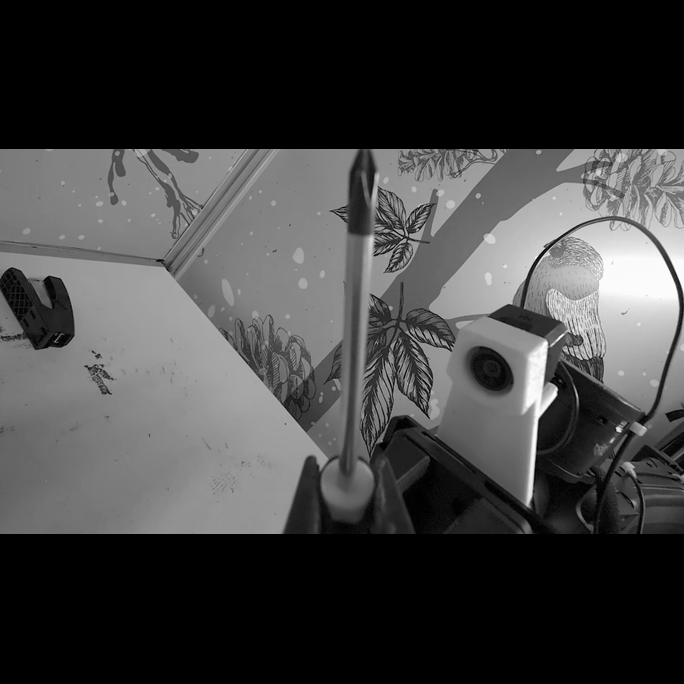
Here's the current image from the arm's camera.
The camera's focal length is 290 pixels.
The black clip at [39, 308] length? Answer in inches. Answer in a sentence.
Lengthwise, the black clip at [39, 308] comes in at around 3.5 inches.

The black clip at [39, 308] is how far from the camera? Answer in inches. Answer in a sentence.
Seen from the camera, the black clip at [39, 308] lies at a depth of 13.7 inches.

